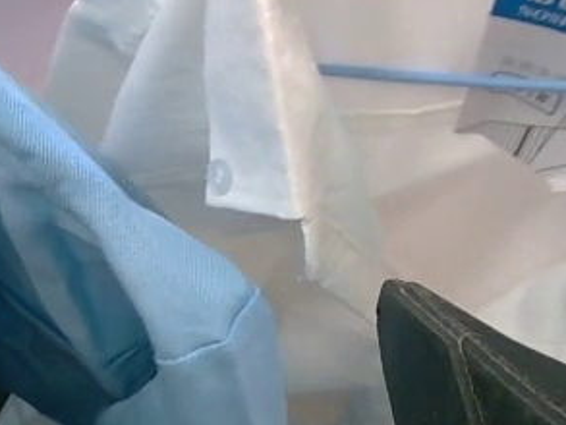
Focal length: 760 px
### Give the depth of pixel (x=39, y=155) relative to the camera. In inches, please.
7.7 in.

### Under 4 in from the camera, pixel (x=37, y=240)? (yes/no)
No.

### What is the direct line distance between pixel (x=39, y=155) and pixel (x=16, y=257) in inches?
2.3 in.

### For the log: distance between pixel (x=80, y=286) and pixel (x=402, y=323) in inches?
5.5 in.

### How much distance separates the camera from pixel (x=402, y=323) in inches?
5.4 in.

